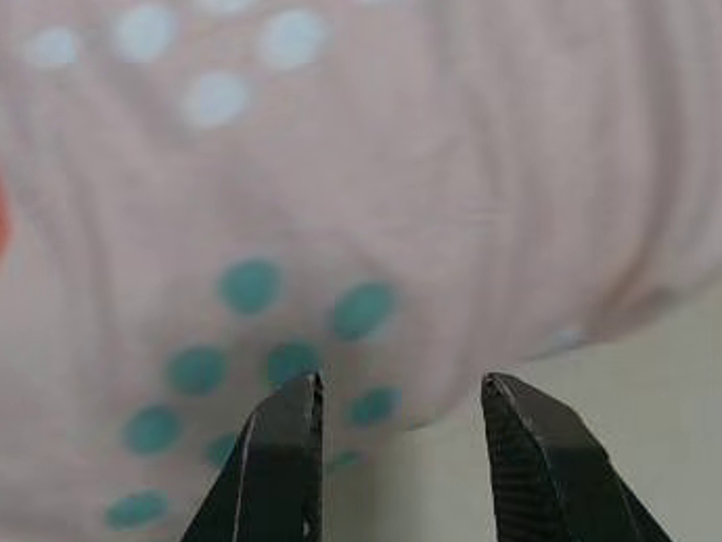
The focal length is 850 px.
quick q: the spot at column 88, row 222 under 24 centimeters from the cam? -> Yes
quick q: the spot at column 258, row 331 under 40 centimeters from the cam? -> Yes
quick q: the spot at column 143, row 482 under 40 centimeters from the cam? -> Yes
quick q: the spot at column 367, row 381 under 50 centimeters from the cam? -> Yes
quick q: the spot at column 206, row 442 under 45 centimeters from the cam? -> Yes
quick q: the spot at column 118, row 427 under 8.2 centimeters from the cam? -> No
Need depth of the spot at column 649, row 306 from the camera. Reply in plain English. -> Looks like 23.8 centimeters.
